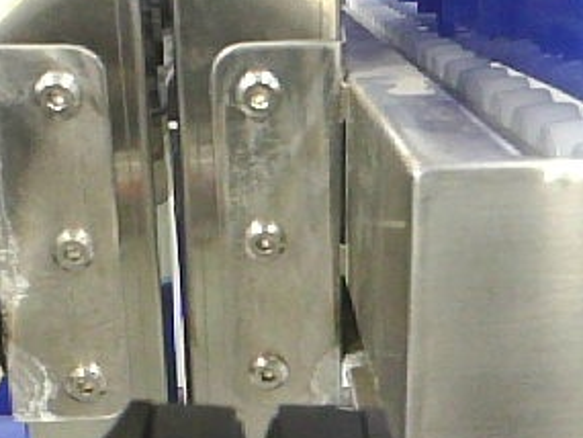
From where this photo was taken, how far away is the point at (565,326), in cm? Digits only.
19.0

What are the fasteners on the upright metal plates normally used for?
They are used to hold parts firmly together.

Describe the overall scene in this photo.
The photo is a close view of shiny metal machinery, with two upright plates fixed by round fasteners on the left and a large metal box-like part on the right. A row of pale, rounded pieces runs behind the right-hand part, with blue in the background. Dark gripper tips show at the bottom edge.

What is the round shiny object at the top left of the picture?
A metal bolt or screw head

